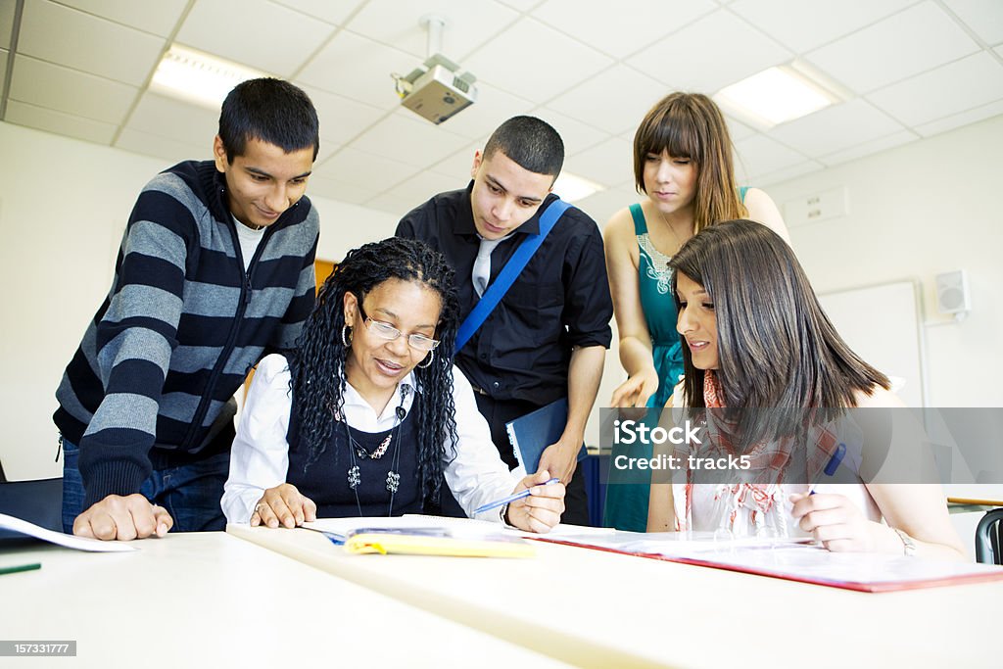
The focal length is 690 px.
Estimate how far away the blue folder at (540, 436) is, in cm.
160.7
